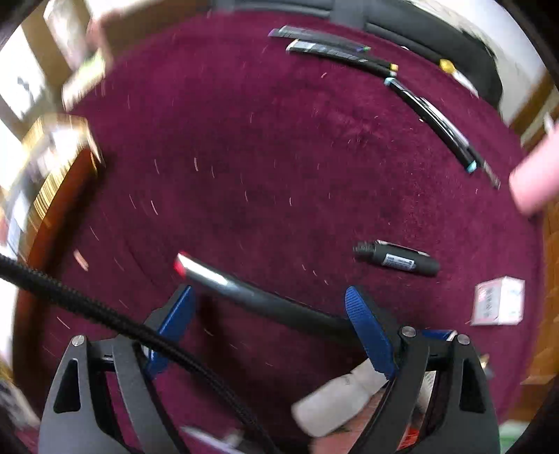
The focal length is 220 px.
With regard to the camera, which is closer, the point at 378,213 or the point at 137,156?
the point at 378,213

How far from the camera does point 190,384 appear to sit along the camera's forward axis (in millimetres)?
100

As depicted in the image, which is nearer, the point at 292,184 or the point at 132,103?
the point at 292,184

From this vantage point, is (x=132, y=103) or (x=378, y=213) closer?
(x=378, y=213)

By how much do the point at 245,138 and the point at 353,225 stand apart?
10.4 cm

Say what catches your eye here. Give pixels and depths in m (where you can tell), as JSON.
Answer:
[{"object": "small white box", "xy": [498, 306]}, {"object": "short black marker", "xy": [398, 260], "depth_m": 0.115}, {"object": "pink flask", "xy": [534, 174]}, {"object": "white dropper bottle", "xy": [339, 398], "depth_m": 0.071}]

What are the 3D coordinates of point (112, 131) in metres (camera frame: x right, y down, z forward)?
(-0.173, -0.108, 0.175)

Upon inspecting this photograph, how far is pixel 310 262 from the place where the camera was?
0.412ft

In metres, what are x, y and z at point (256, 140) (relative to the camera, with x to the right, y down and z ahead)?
(-0.009, -0.069, 0.158)

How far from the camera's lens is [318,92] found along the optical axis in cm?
18.1

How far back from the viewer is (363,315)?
0.288 feet

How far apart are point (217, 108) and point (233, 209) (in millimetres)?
109

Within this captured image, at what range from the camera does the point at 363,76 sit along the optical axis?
0.197 m

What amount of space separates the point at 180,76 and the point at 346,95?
19.7cm

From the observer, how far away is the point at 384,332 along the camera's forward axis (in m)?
0.068

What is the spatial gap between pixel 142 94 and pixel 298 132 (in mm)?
207

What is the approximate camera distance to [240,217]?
136 millimetres

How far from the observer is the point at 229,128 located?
163mm
